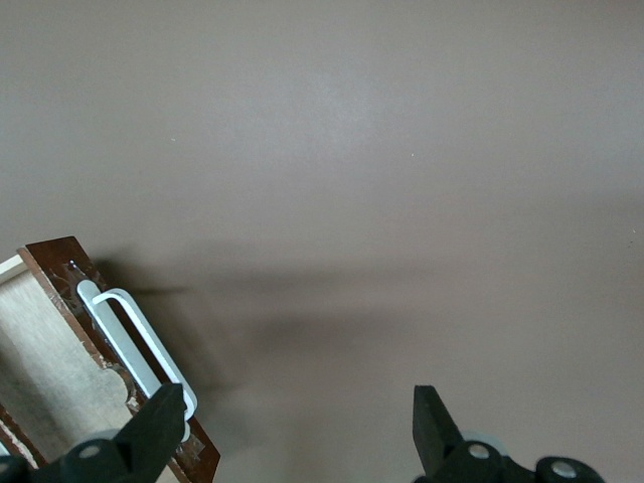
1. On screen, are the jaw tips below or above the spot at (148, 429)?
Above
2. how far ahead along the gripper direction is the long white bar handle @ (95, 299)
24.4cm
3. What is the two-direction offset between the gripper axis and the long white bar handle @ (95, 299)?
Left by 22.9cm, down by 4.3cm
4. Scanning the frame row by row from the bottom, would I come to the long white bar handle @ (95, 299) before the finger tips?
No
